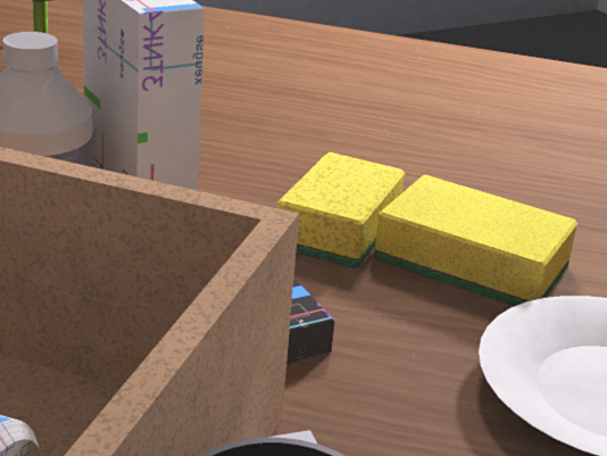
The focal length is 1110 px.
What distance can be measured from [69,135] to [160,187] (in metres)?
0.129

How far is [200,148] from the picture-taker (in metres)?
0.873

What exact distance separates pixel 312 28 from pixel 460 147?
0.306 meters

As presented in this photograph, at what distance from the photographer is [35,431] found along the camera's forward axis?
21.94 inches

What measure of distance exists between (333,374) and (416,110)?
41.1 cm

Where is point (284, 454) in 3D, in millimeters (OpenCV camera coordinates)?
(-7, 86, 428)

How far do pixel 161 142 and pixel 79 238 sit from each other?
0.122 meters

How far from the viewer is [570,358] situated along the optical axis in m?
0.645

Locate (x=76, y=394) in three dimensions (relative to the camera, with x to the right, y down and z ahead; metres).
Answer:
(-0.117, 0.086, 0.586)

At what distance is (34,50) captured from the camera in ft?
2.075

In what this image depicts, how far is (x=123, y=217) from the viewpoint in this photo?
0.545m

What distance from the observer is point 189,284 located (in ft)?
1.805

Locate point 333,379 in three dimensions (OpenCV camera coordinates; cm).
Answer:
(1.7, 8.3, 61.8)

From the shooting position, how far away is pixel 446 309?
690 mm

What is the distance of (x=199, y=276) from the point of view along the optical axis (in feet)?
1.792

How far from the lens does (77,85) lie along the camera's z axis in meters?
0.967
